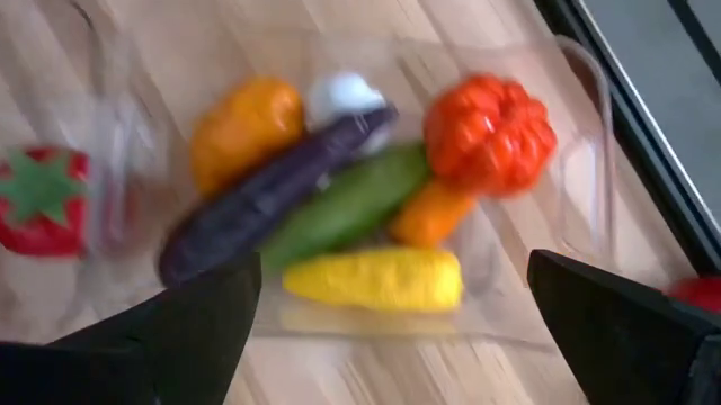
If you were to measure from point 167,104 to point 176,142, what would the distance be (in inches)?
1.20

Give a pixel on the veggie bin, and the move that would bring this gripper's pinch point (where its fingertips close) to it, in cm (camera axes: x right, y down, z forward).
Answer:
(586,169), offset (17.9, -4.9, 20.4)

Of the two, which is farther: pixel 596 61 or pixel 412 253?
pixel 596 61

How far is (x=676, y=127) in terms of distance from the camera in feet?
1.177

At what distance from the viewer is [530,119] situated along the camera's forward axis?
0.702 ft

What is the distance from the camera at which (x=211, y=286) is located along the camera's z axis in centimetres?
8.0

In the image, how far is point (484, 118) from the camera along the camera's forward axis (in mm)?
210

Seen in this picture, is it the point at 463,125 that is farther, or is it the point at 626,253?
the point at 626,253

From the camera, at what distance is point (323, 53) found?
29.5 cm

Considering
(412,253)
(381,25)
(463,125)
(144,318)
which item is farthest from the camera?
(381,25)

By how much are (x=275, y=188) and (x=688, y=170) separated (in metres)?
0.386

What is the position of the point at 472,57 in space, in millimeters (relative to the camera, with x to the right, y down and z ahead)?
(90, -126, 311)

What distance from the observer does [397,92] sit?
29.9cm

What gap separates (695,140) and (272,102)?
1.338ft

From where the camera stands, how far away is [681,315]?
66 millimetres

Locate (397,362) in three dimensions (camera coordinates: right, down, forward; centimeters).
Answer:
(2.3, 12.1, 27.8)

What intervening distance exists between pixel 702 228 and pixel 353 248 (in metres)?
0.295

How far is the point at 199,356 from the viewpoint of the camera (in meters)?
0.074
